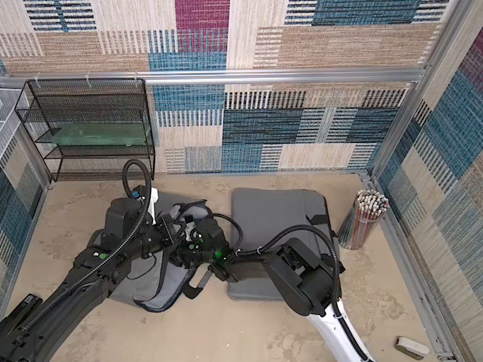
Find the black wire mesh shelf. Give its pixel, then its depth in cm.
(80, 126), 103.3 cm
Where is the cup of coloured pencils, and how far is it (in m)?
(369, 206), 0.899 m
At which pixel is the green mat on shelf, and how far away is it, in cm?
(69, 134), 100.4 cm
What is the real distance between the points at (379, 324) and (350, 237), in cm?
24.6
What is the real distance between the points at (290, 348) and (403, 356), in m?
0.273
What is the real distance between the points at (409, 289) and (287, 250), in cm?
50.2
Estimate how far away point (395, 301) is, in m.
0.930
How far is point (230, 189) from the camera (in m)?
1.191
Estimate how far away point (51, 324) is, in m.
0.476
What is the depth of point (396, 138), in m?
1.139
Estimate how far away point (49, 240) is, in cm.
107.1
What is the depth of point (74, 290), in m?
0.521
